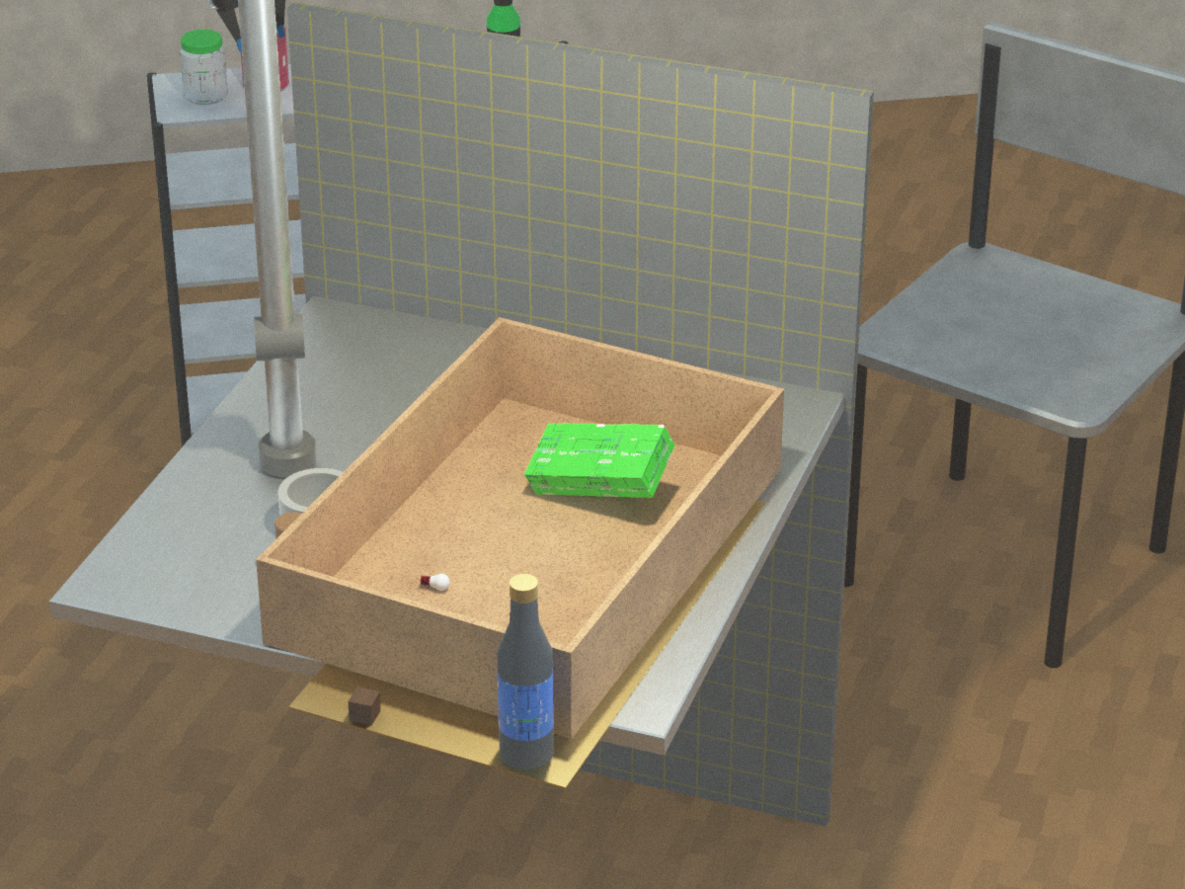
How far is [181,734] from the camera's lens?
14.261ft

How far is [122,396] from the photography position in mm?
5155

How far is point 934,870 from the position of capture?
13.414ft

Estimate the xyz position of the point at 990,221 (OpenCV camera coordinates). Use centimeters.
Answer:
(79.9, -44.7, 570.5)

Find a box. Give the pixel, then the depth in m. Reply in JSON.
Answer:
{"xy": [599, 459], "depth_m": 3.493}

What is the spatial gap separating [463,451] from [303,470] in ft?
0.74

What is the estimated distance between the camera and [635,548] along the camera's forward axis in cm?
345.6

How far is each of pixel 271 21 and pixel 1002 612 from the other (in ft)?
5.98

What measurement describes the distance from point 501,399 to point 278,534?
455 millimetres

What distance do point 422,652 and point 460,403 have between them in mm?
516

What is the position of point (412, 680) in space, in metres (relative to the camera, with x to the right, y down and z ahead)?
(-0.204, 0.267, 3.222)

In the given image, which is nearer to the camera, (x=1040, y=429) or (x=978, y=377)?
(x=978, y=377)

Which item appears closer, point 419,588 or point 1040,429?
point 419,588

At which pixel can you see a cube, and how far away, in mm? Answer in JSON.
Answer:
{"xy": [364, 705], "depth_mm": 3164}

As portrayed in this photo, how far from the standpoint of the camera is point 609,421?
368.1 cm

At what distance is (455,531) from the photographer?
348.6 centimetres

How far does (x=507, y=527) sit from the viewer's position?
3.49m

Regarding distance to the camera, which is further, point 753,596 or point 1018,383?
point 1018,383

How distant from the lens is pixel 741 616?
4018 mm
